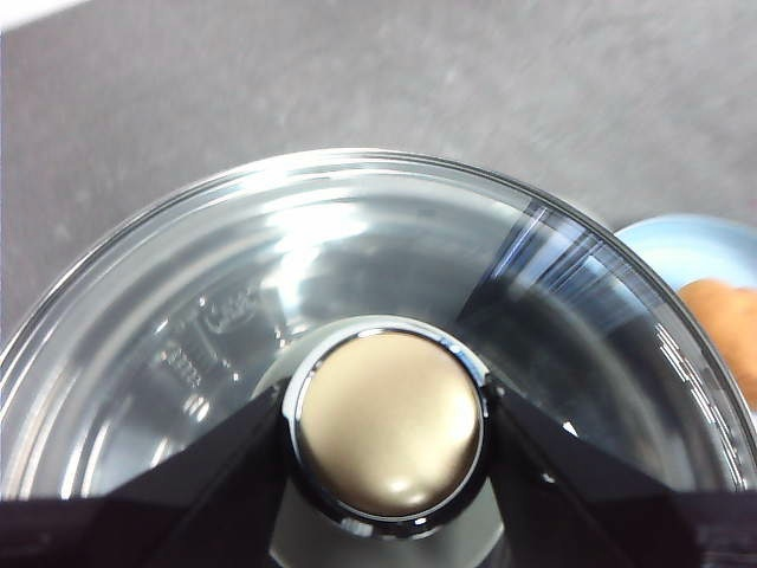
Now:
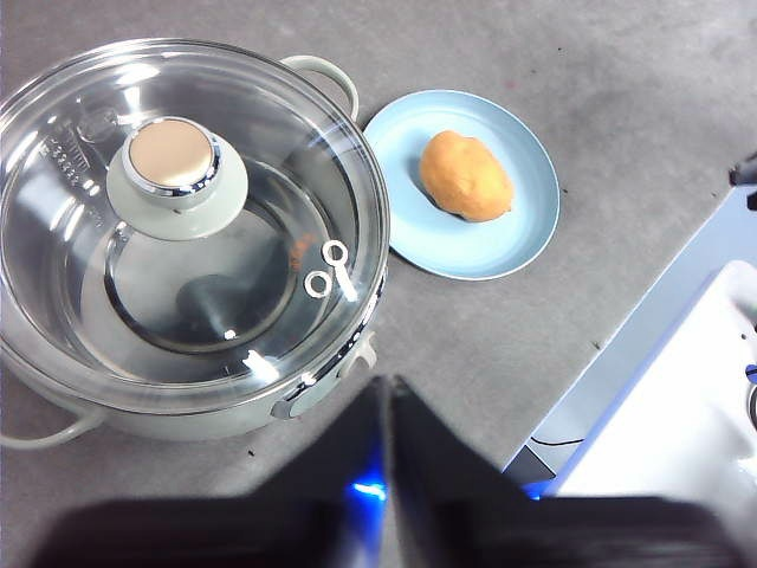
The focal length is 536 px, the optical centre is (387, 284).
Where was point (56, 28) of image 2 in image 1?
[182, 160]
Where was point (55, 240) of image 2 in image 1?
hidden
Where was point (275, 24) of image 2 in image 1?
[437, 143]
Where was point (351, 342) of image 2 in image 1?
out of view
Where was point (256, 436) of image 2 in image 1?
out of view
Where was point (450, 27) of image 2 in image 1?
[658, 134]
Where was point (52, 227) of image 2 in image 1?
hidden
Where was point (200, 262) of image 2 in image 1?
hidden
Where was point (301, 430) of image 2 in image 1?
out of view
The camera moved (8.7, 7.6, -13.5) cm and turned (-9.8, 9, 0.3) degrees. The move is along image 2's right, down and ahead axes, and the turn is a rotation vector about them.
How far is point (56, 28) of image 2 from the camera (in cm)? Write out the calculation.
Same point in image 1: (182, 160)
Lens distortion: small
With the camera's turn undone = (182, 160) rotated by (9.8, -9, -0.3) degrees = (61, 45)
Shift in y = 45 - 28 = 17 px
Pixels from centre = 45 - 284 = -239 px
Depth = (focal length * move down - pixels from centre * move ahead) / shift = (536 * 7.6 - (-239) * (-13.5)) / 17 = (4073.6 - 3226.5) / 17 = 847.1 / 17 = 49.8 cm
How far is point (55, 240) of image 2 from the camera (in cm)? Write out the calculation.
Same point in image 1: hidden, so can't triangulate
Depth by eye ~ 34.1 cm
